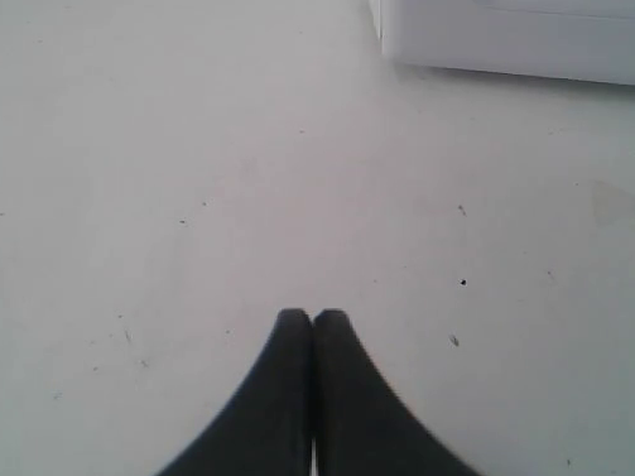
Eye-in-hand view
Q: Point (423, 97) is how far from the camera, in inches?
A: 15.6in.
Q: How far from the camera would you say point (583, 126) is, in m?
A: 0.372m.
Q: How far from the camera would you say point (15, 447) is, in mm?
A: 250mm.
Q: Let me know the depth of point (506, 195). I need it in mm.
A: 336mm.
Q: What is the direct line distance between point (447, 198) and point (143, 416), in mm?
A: 186mm.
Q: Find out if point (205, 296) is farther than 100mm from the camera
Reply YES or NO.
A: YES.
